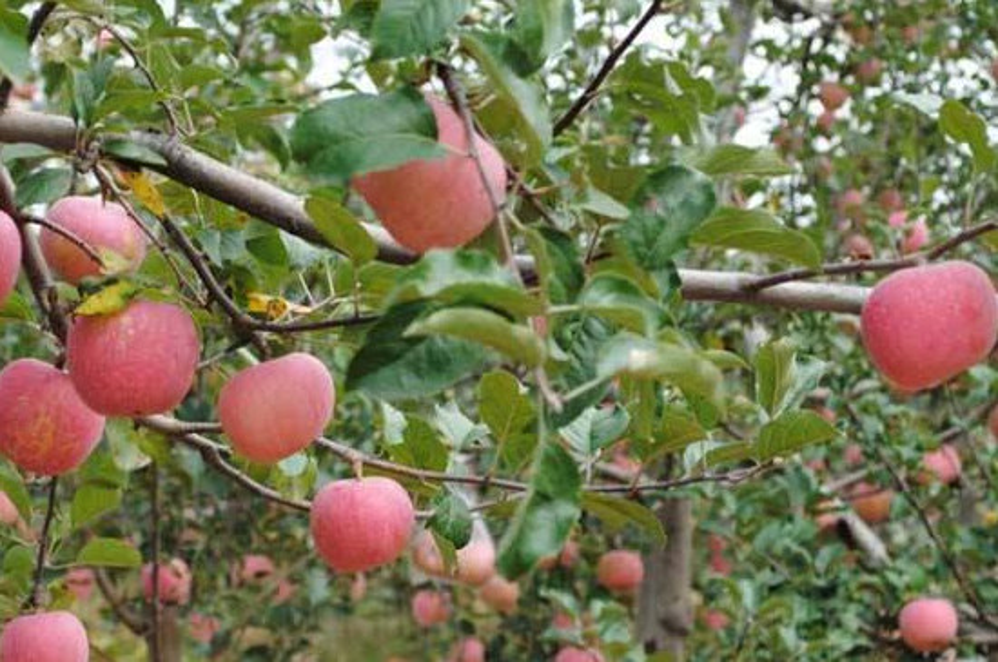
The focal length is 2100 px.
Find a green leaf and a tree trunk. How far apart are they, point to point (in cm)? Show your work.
Green leaf: pixel (365, 135), depth ≈ 114.4 cm
Tree trunk: pixel (668, 583), depth ≈ 302.6 cm
Offset in the image plane ≈ 56.6 cm
Depth offset = 302.6 − 114.4 = 188.2 cm
Total distance = √(offset in the image plane² + depth offset²) = √(56.6² + 188.2²) = 196.5 cm
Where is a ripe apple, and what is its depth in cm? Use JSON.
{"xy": [438, 189], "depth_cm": 118.6}
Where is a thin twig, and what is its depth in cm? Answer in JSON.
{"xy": [42, 548], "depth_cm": 172.9}
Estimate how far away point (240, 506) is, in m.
3.315
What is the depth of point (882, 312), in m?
1.417
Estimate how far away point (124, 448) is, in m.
1.761
